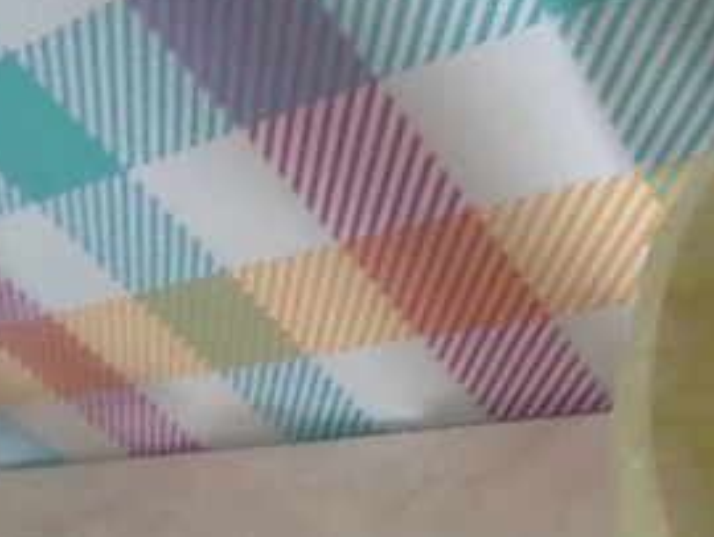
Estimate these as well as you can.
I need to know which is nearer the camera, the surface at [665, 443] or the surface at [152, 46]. the surface at [665, 443]
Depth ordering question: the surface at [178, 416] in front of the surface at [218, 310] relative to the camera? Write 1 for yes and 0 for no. 0
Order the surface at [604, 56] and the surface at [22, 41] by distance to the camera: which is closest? the surface at [604, 56]
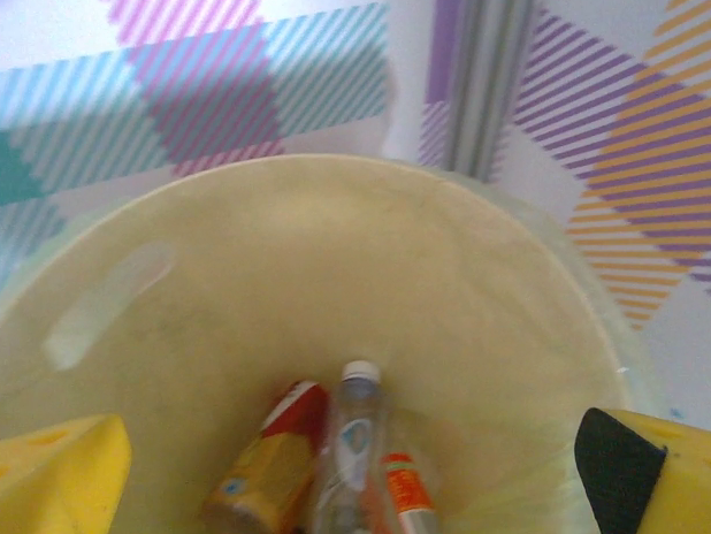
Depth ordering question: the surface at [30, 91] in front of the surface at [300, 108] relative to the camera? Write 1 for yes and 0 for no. 1
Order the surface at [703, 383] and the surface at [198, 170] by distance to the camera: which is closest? the surface at [703, 383]
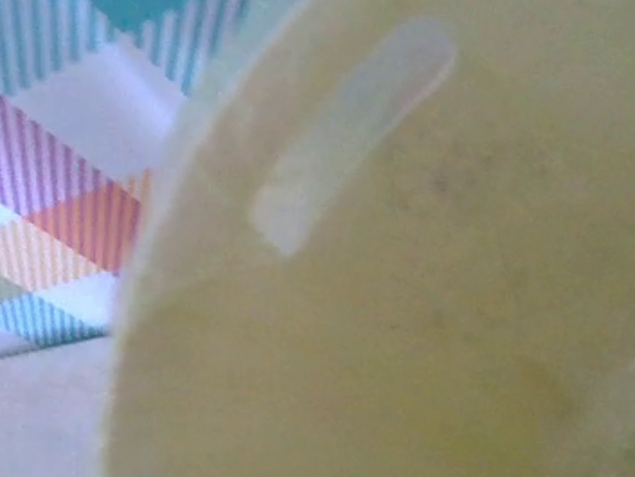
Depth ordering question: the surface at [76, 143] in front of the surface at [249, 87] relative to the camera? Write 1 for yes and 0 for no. 0
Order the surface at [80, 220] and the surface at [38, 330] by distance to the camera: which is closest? the surface at [80, 220]
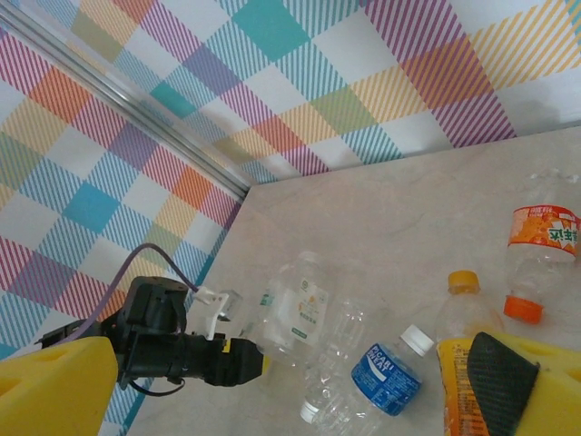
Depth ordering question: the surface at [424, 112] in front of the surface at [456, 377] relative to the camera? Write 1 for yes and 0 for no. 0
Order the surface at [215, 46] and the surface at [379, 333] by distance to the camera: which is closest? the surface at [379, 333]
